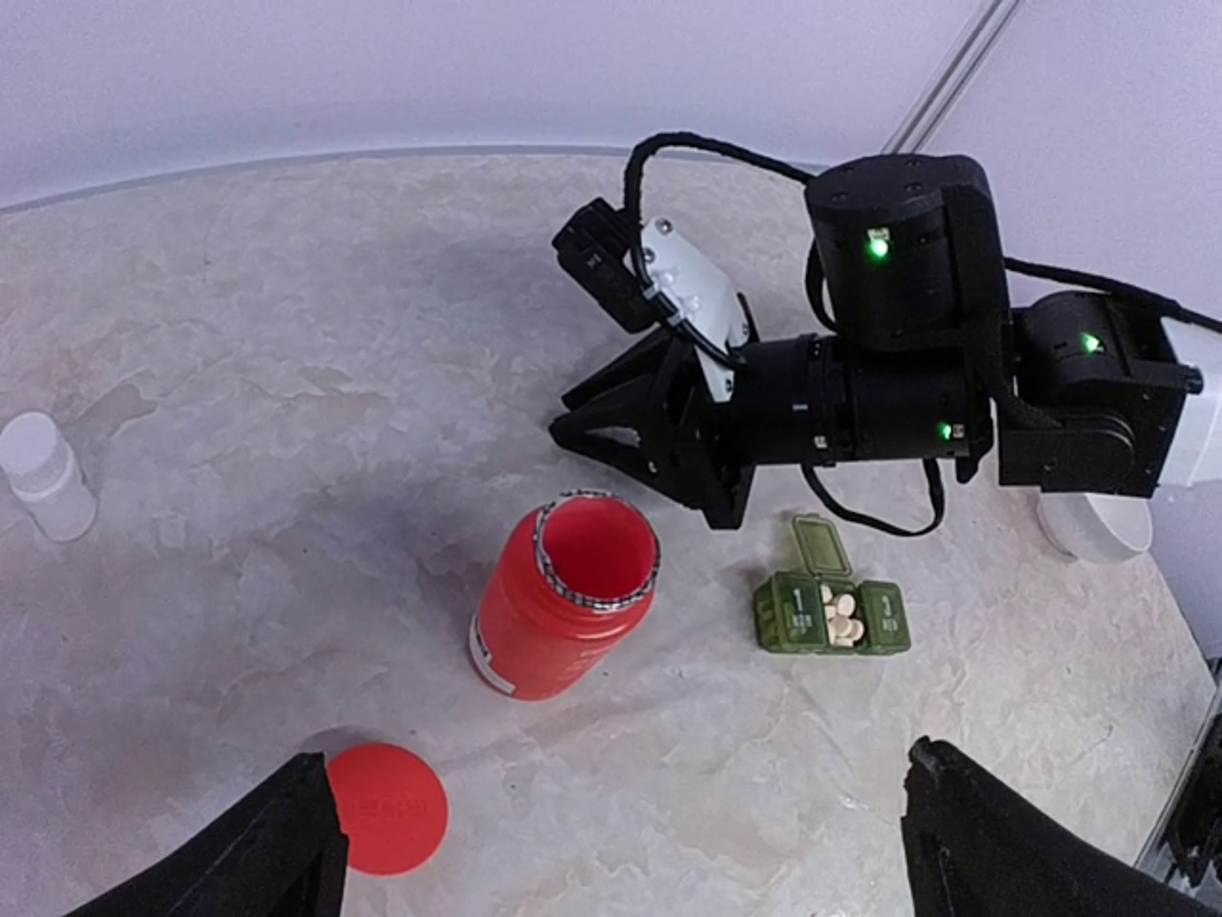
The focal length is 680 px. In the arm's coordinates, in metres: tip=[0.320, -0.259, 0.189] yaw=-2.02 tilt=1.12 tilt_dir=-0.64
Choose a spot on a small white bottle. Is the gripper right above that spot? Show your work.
Small white bottle: at (41, 467)
Where the gripper would land: (459, 846)
Offset right in the picture: about -0.189 m
Offset up in the picture: about 0.103 m
Picture right, in the arm's axes = (cos(yaw), sin(yaw)) = (cos(-2.02), sin(-2.02)) = (-0.434, -0.901)
Picture up, in the arm's axes = (-sin(yaw), cos(yaw)) = (0.901, -0.434)
Move = offset right * picture right + offset up * picture up = -0.189 * (-0.434, -0.901) + 0.103 * (0.901, -0.434) = (0.175, 0.126) m
Goal = tip + move = (0.320, -0.259) + (0.175, 0.126) = (0.495, -0.133) m
Distance to move = sqrt(0.175^2 + 0.126^2) = 0.216 m
Lined up (within 0.02 m)? 0.216 >= 0.02, so no
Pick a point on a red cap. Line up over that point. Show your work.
Red cap: at (392, 803)
Where the gripper would land: (459, 846)
Offset right in the picture: about -0.028 m
Offset up in the picture: about 0.013 m
Picture right, in the arm's axes = (cos(yaw), sin(yaw)) = (cos(-2.02), sin(-2.02)) = (-0.434, -0.901)
Picture up, in the arm's axes = (-sin(yaw), cos(yaw)) = (0.901, -0.434)
Move = offset right * picture right + offset up * picture up = -0.028 * (-0.434, -0.901) + 0.013 * (0.901, -0.434) = (0.024, 0.020) m
Goal = tip + move = (0.320, -0.259) + (0.024, 0.020) = (0.344, -0.239) m
Distance to move = sqrt(0.024^2 + 0.020^2) = 0.031 m
Already lined up (within 0.02 m)? 0.031 >= 0.02, so no
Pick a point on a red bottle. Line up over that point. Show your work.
Red bottle: at (569, 591)
Where the gripper would land: (459, 846)
Offset right in the picture: about 0.014 m
Offset up in the picture: about 0.071 m
Picture right, in the arm's axes = (cos(yaw), sin(yaw)) = (cos(-2.02), sin(-2.02)) = (-0.434, -0.901)
Picture up, in the arm's axes = (-sin(yaw), cos(yaw)) = (0.901, -0.434)
Move = offset right * picture right + offset up * picture up = 0.014 * (-0.434, -0.901) + 0.071 * (0.901, -0.434) = (0.058, -0.043) m
Goal = tip + move = (0.320, -0.259) + (0.058, -0.043) = (0.378, -0.302) m
Distance to move = sqrt(0.058^2 + (-0.043)^2) = 0.072 m
Already lined up (within 0.02 m)? 0.072 >= 0.02, so no
